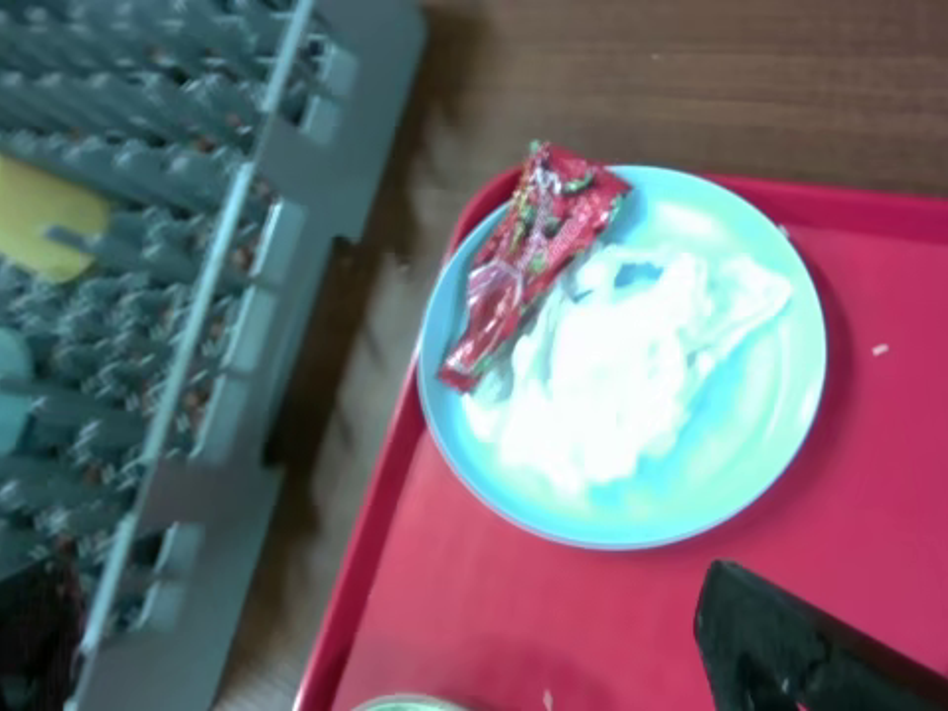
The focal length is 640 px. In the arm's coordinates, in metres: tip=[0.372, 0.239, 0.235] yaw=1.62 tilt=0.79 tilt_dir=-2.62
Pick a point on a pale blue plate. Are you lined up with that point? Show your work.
Pale blue plate: pixel (686, 492)
Spot straight below the gripper: (597, 542)
Gap right in the image ≈ 0.040 m
Gap up in the image ≈ 0.022 m
Image right, in the arm's axes = (cos(yaw), sin(yaw)) = (cos(1.62), sin(1.62)) = (-0.049, 0.999)
Image up, in the arm's axes = (-sin(yaw), cos(yaw)) = (-0.999, -0.049)
Move = gap right · image right + gap up · image up = 0.040 · (-0.049, 0.999) + 0.022 · (-0.999, -0.049) = (-0.024, 0.039) m
Target = tip + move = (0.372, 0.239) + (-0.024, 0.039) = (0.348, 0.278) m
Distance to move = √((-0.024)² + 0.039²) = 0.046 m
Lined up (within 0.02 m)? 0.046 ≥ 0.02, so no
